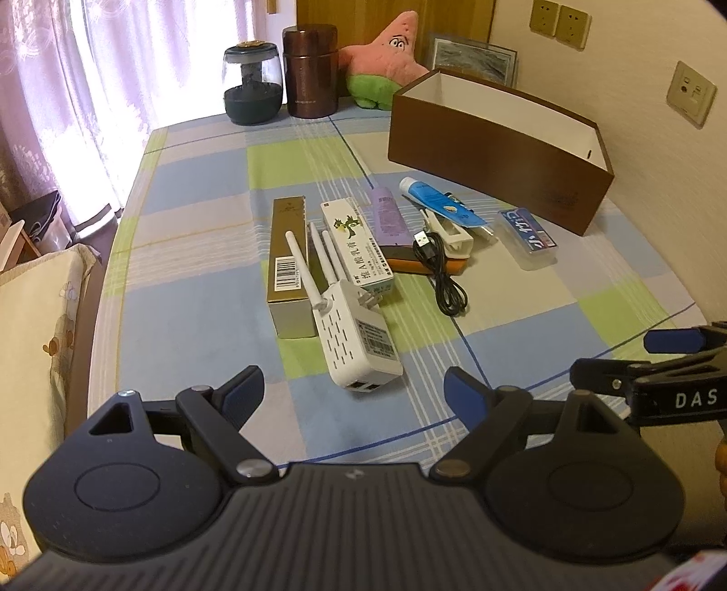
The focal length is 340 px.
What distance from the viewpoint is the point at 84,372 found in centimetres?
64.5

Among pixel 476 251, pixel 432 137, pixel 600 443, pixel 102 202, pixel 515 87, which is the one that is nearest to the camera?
pixel 600 443

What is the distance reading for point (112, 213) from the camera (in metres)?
1.482

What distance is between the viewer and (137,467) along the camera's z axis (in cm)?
5.2

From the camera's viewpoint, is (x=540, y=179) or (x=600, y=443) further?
(x=540, y=179)

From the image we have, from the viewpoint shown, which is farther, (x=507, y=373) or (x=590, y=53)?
(x=590, y=53)

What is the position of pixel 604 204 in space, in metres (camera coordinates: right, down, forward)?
(0.471, -0.159, 0.501)

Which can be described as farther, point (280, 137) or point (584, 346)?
point (280, 137)

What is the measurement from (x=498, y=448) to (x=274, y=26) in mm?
1580

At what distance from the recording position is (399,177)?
49.6cm

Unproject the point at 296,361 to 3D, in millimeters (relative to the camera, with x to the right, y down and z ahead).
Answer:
(-55, 67, 303)

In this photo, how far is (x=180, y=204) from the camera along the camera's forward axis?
44.0cm

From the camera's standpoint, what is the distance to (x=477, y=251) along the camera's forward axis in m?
0.401

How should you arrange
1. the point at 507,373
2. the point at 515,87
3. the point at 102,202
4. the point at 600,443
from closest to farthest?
the point at 600,443 < the point at 507,373 < the point at 515,87 < the point at 102,202

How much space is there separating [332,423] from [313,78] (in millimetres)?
601

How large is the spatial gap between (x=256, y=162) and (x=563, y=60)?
0.663m

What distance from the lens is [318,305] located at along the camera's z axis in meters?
0.271

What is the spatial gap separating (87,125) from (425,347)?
1.730m

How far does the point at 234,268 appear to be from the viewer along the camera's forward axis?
1.208 ft

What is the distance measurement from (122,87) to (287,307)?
1.551 metres

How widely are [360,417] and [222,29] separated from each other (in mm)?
1561

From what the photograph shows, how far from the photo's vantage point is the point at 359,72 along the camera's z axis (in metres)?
0.592

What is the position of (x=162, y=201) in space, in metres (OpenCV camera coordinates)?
(-0.293, -0.132, 0.444)
